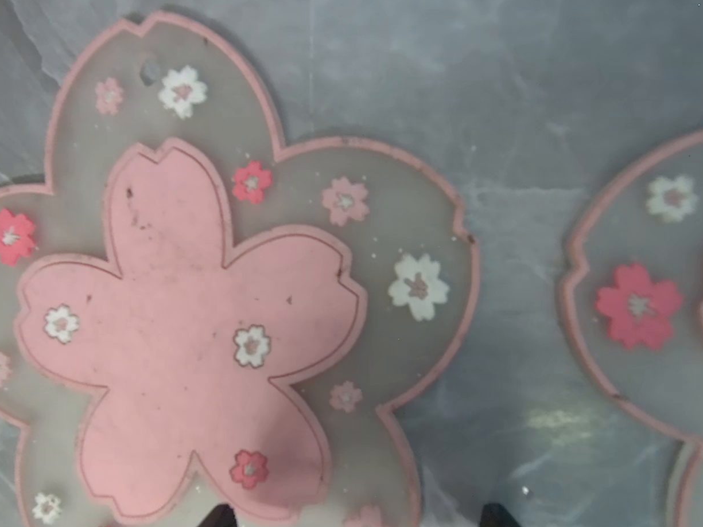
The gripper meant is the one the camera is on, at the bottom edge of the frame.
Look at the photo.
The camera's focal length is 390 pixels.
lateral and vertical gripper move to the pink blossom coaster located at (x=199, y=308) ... Left: 4.1 cm, up: 4.0 cm.
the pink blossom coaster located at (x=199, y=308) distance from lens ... 10.4 cm.
